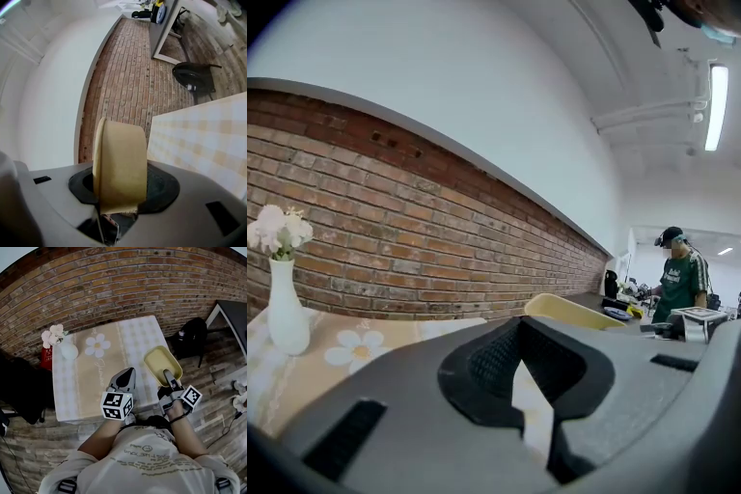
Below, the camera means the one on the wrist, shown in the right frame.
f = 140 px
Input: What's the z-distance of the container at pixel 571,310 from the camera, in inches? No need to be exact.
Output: The depth is 9 inches.
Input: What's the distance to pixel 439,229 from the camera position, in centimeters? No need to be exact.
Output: Roughly 66 centimeters from the viewpoint.
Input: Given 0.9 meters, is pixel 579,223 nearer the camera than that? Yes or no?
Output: No.
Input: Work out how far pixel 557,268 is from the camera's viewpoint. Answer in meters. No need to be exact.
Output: It's about 1.26 meters away.
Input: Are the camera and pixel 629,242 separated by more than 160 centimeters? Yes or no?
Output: Yes.
